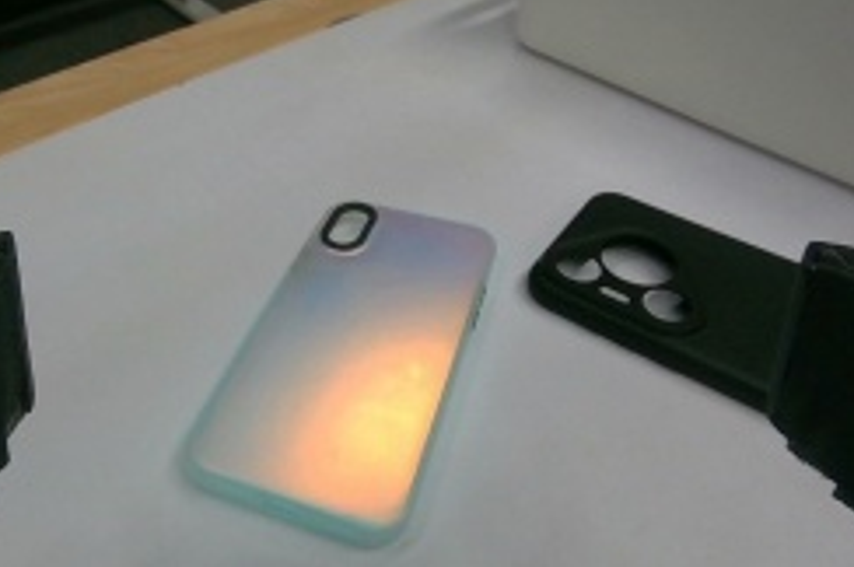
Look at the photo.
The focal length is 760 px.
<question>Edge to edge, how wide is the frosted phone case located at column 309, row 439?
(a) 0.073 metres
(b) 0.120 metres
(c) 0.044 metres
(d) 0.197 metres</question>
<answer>(a) 0.073 metres</answer>
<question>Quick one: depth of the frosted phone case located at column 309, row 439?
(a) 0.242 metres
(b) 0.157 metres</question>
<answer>(a) 0.242 metres</answer>
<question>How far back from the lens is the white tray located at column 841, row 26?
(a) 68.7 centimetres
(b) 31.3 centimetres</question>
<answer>(b) 31.3 centimetres</answer>
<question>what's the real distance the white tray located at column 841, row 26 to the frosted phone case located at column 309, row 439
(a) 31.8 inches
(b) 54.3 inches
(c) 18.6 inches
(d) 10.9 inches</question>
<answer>(d) 10.9 inches</answer>
